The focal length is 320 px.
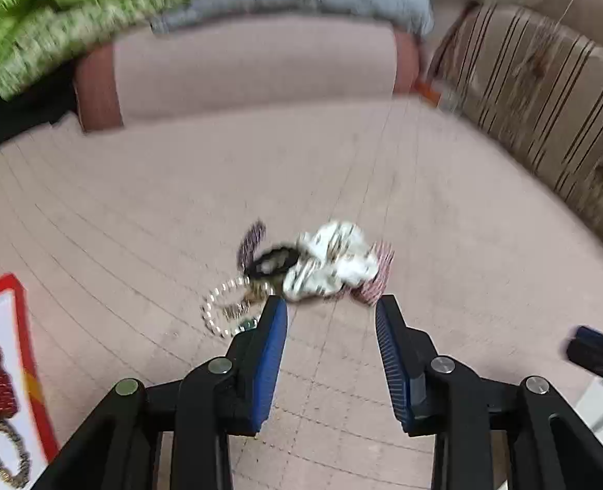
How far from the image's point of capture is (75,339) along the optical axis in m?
0.245

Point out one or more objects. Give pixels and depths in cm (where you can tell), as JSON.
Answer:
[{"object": "pearl bracelet", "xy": [222, 307]}, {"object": "pink quilted bed", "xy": [139, 229], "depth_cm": 34.8}, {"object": "dark band", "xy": [274, 260]}]

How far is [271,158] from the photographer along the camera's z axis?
18.56 inches

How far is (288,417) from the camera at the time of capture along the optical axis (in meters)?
0.232

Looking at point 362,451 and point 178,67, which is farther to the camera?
point 178,67

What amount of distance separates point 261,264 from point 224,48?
44.5 centimetres

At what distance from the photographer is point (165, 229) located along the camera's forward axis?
13.87 inches

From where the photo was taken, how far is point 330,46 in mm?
583

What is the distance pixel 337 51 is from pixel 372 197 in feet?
1.263

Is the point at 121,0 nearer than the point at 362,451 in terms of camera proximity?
No

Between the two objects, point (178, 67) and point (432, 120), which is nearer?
point (178, 67)

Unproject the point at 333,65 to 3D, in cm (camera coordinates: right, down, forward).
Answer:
(6.2, -38.3, 60.3)

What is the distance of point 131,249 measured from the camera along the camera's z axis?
0.328 meters

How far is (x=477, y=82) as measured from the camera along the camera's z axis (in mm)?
596

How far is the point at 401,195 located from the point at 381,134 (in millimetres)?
179

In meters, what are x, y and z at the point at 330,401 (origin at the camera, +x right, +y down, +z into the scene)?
(0.021, 0.132, 0.244)

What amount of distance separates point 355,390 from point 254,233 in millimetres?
199

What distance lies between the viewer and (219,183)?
0.420 meters
